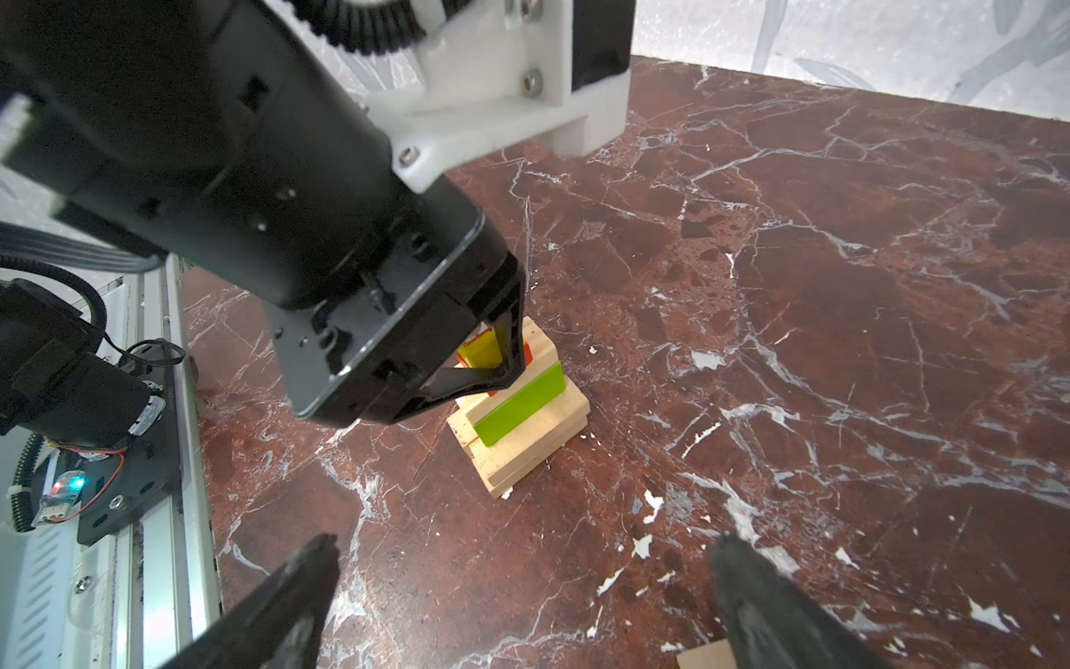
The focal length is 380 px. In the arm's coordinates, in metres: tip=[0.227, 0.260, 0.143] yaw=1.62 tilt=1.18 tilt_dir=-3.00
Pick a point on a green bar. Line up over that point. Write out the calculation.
Green bar: at (544, 388)
Where the gripper would land: (576, 617)
Offset right in the image ≈ -0.004 m
Offset up in the image ≈ 0.100 m
Image right, in the arm's axes = (cos(yaw), sin(yaw)) = (cos(1.62), sin(1.62)) = (-0.049, 0.999)
Image up, in the arm's axes = (-sin(yaw), cos(yaw)) = (-0.999, -0.049)
Move = offset right × image right + offset up × image up = -0.004 × (-0.049, 0.999) + 0.100 × (-0.999, -0.049) = (-0.100, -0.009) m
Goal = tip + move = (0.227, 0.260) + (-0.100, -0.009) = (0.127, 0.251) m
Distance to move = √((-0.100)² + (-0.009)²) = 0.100 m
Lined up before the move (within 0.02 m)? 0.100 ≥ 0.02, so no
